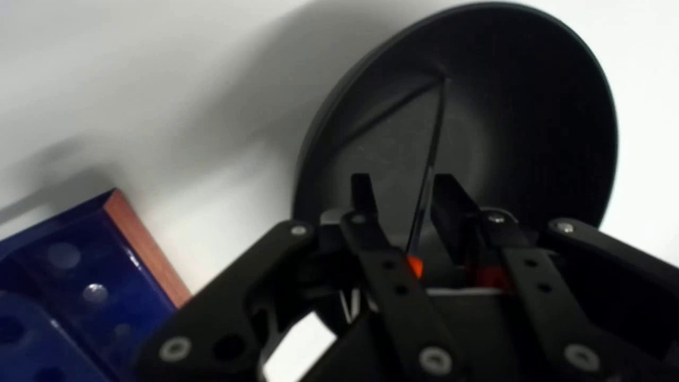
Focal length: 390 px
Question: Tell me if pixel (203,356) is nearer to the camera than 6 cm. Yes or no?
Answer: No.

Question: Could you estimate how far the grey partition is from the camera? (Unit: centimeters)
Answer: Not in the image.

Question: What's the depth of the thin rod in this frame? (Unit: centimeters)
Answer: 27.1 cm.

